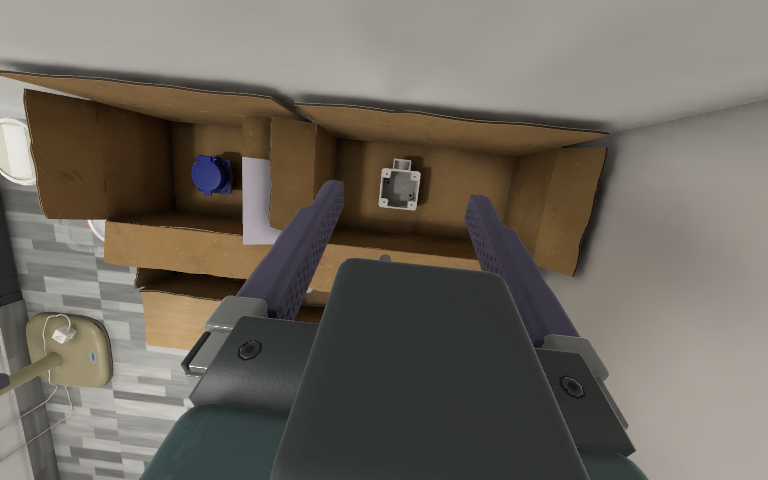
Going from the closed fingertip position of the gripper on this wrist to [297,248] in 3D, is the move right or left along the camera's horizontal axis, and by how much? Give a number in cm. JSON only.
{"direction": "left", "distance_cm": 4.6}

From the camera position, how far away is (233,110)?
0.927ft

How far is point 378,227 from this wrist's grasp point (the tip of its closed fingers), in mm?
270

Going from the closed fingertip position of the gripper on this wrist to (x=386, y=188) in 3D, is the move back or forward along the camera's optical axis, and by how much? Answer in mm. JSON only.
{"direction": "forward", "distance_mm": 252}

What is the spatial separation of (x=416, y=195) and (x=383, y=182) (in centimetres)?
6.2

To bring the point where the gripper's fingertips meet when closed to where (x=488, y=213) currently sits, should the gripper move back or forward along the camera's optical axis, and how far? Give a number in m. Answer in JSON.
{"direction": "back", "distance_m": 0.026}

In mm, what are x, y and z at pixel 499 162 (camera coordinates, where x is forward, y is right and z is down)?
(406, 172, -115)

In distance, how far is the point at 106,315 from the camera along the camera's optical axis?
1.35 meters

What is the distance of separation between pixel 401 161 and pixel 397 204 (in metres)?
0.07

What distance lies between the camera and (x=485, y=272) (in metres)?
0.05

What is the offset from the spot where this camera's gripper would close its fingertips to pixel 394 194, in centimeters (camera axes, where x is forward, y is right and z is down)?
(25.4, 0.3, -4.6)

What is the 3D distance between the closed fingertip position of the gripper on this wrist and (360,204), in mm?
269

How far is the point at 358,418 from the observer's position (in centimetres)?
2.9

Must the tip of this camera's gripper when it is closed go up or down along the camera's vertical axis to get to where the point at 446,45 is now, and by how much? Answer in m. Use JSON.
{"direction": "up", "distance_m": 0.066}

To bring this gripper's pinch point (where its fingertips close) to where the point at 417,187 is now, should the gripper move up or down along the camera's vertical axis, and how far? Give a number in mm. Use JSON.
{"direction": "up", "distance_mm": 49}

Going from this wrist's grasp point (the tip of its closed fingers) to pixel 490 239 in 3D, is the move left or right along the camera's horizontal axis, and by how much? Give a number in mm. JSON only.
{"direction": "right", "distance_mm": 34}

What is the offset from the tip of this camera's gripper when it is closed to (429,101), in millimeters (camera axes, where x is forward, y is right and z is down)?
(48, 23, -85)

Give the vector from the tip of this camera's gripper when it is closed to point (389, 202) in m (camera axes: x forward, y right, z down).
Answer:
(0.256, -0.004, -0.034)

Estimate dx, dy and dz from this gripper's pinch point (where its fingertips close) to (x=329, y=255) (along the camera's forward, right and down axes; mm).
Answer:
(166, -79, 43)

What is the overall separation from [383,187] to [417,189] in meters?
0.06
